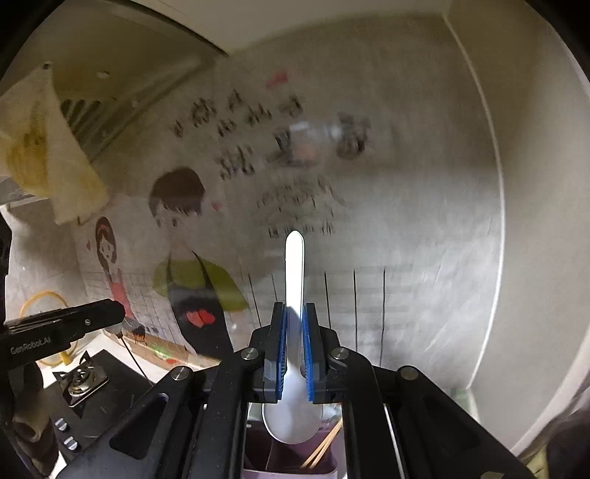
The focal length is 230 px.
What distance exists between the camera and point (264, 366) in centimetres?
7.3

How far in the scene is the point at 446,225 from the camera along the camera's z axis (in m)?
0.240

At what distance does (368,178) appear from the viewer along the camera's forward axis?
26.0 cm

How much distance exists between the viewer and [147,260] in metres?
0.447

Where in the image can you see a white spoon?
(294,265)

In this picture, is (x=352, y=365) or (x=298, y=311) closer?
(x=352, y=365)

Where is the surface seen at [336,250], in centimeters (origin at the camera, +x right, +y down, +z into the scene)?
(5.7, -0.1, 29.8)

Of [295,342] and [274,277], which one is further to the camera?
[274,277]

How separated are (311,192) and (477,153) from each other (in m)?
0.236

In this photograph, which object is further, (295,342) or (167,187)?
(167,187)

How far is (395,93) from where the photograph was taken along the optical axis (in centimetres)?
21.6

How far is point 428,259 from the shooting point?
259 mm

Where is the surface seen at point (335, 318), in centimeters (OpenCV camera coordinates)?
(6.1, 10.1, 32.5)

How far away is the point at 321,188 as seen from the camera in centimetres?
28.3

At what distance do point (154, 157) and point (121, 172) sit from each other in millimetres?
152

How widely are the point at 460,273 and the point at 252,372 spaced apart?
29.8cm

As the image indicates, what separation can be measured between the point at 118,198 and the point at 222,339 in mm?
442

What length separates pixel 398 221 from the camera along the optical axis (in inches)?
10.28
